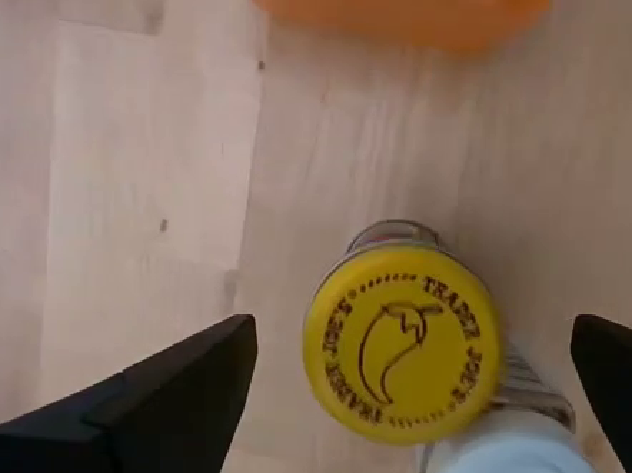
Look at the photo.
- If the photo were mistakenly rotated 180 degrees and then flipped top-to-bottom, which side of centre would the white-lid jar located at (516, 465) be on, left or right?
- Left
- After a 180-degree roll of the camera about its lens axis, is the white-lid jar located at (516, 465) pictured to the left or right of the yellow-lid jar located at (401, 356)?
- Left
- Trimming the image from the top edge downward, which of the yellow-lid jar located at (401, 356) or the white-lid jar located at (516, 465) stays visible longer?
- The white-lid jar
